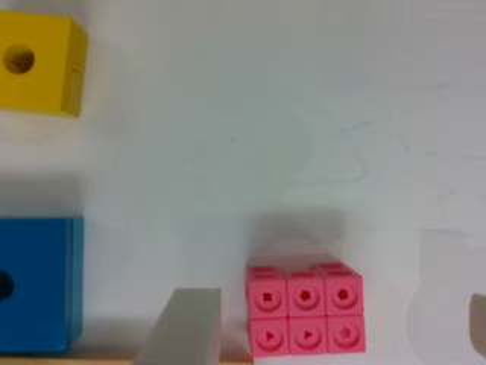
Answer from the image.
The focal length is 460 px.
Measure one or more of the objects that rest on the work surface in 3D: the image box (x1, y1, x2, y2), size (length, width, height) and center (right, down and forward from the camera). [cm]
1. pink block: [313, 263, 364, 316]; [2.4, 2.0, 3.9]; [5.1, 5.6, 25.9] cm

